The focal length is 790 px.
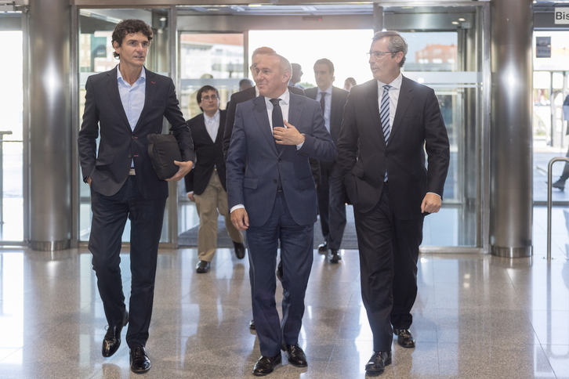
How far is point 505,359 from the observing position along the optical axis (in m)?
4.58

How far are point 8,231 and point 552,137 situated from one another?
22.1 feet

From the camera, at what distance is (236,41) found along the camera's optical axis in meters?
13.6

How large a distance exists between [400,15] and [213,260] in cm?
329

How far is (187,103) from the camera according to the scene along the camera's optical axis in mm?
14492

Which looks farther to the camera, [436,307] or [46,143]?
[46,143]

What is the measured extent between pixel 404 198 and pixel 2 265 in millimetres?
4920

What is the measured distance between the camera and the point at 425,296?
633 centimetres

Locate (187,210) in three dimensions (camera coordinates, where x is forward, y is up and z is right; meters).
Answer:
(13.05, -0.34, -1.60)

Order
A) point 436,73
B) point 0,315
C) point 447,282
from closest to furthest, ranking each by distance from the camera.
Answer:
point 0,315
point 447,282
point 436,73

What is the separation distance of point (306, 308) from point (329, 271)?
5.16 feet

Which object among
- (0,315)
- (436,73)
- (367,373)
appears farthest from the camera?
(436,73)

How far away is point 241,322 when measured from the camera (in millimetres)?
5523

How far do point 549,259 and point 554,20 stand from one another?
2.57 m

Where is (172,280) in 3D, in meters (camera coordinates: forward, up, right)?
(7.04, -0.81, -0.99)

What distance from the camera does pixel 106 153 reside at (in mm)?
4445

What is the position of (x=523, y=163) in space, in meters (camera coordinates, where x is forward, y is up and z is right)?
(8.07, 0.27, 2.44)

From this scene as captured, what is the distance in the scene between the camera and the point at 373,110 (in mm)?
4484

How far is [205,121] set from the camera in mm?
7492

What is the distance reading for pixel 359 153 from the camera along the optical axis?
4.62 metres

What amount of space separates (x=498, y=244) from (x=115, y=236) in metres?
4.92

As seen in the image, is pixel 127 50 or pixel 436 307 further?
pixel 436 307

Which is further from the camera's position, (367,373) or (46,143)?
(46,143)
